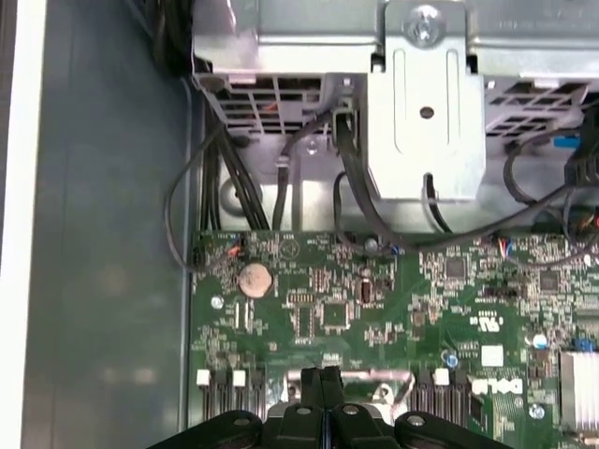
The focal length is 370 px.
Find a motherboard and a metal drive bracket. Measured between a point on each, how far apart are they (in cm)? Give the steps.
Motherboard: pixel (466, 337), depth ≈ 22.7 cm
Metal drive bracket: pixel (421, 100), depth ≈ 15.2 cm
Gap in the image plane ≈ 13.1 cm
Depth gap = 22.7 - 15.2 = 7.5 cm
Distance = √(gap in the image plane² + depth gap²) = √(13.1² + 7.5²) = 15.1 cm
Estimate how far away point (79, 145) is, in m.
0.116
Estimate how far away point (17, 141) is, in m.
0.091
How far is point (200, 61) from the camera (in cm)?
15.8
